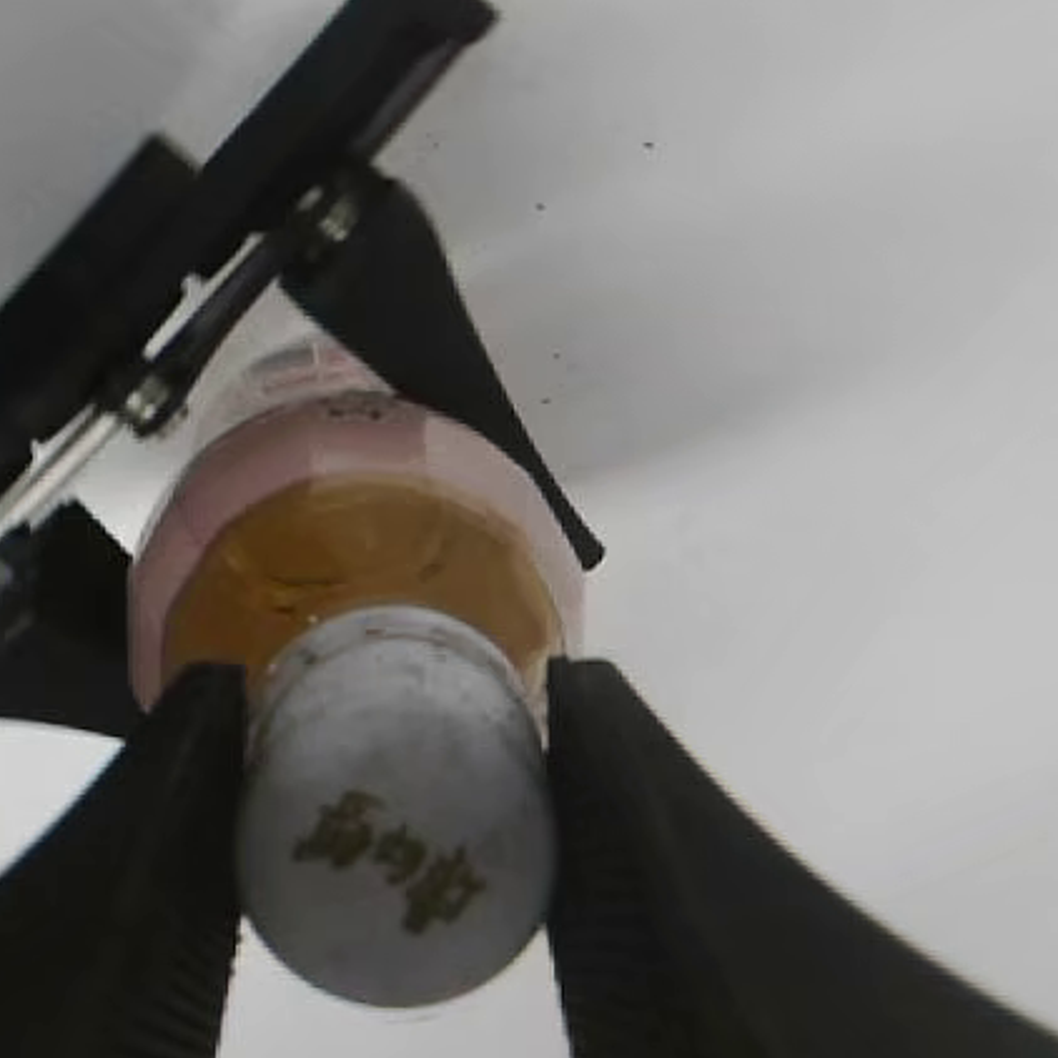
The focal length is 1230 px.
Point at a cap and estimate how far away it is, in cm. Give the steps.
Location: (397, 833)
Endpoints: (397, 607), (397, 1006)
Size in the image = 1006 - 607 = 399 px
True size: about 3.5 cm
Distance = focal length * true size / size in the image = 1230 * 3.5 / 399 = 10.8 cm
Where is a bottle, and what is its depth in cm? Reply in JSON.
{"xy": [352, 550], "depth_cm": 14.8}
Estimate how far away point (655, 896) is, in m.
0.079
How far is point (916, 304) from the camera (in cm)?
32.3
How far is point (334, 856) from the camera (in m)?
0.103
